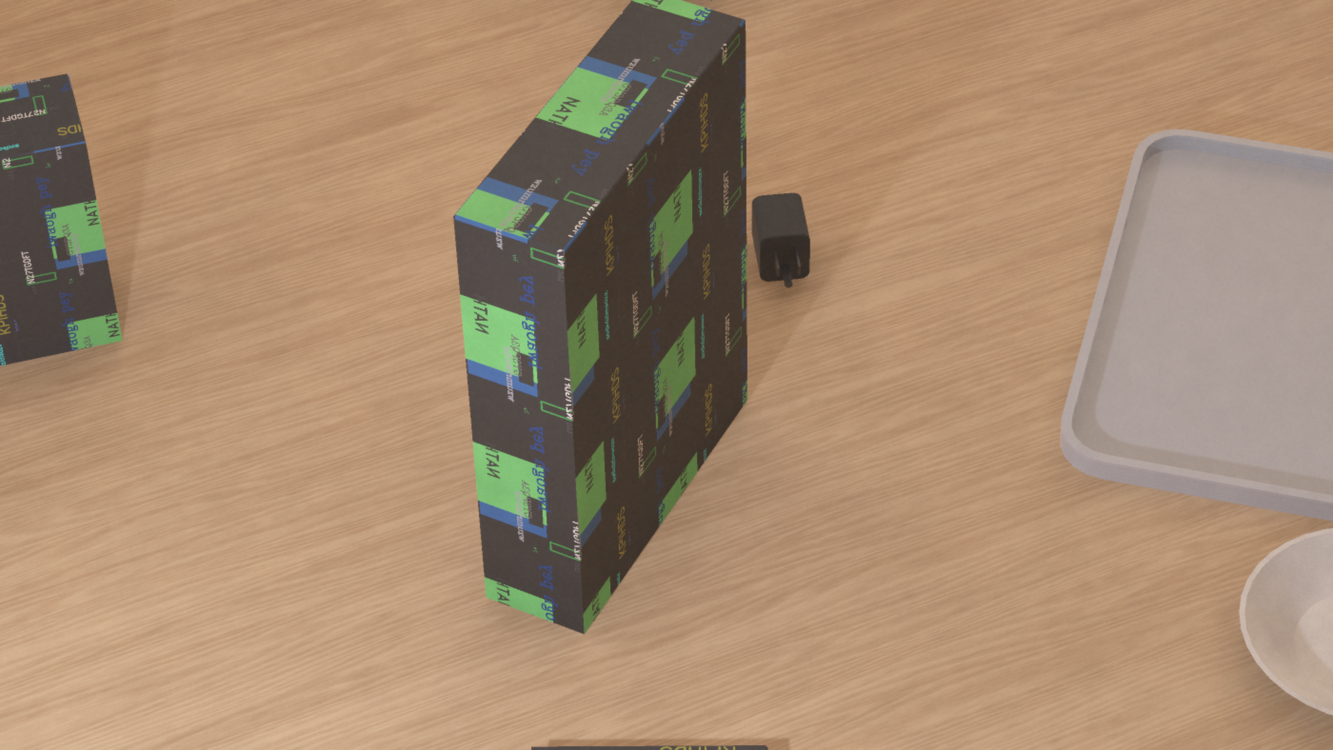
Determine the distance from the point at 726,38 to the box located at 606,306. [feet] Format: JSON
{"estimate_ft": 0.5}
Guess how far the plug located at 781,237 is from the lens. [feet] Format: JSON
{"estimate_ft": 6.6}
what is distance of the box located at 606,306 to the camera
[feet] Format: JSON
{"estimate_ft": 5.6}
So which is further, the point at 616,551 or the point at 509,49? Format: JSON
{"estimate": "point at 509,49"}
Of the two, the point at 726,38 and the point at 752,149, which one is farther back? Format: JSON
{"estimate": "point at 752,149"}
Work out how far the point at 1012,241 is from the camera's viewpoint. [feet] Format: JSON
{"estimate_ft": 6.7}
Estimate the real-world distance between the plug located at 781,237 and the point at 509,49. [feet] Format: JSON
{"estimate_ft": 0.9}
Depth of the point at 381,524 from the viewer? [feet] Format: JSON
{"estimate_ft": 6.2}
